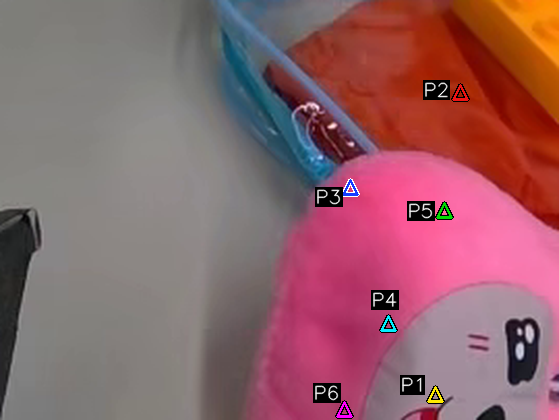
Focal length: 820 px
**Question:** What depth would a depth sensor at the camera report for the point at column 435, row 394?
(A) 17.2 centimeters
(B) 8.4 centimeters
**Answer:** (A) 17.2 centimeters

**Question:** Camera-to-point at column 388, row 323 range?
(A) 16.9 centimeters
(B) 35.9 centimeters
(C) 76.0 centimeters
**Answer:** (A) 16.9 centimeters

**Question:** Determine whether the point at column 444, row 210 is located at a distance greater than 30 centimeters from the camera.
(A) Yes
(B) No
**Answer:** (B) No

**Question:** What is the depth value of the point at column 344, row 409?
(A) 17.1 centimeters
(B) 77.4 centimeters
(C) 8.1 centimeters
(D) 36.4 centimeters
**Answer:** (A) 17.1 centimeters

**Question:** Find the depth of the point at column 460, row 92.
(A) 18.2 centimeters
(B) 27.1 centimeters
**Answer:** (B) 27.1 centimeters

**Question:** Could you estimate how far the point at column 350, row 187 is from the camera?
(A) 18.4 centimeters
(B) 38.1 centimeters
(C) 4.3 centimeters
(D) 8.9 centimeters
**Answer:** (A) 18.4 centimeters

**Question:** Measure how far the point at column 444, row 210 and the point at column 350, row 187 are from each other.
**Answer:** 2.1 centimeters

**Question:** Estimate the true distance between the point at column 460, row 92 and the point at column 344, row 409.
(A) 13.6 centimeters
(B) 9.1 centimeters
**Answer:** (A) 13.6 centimeters

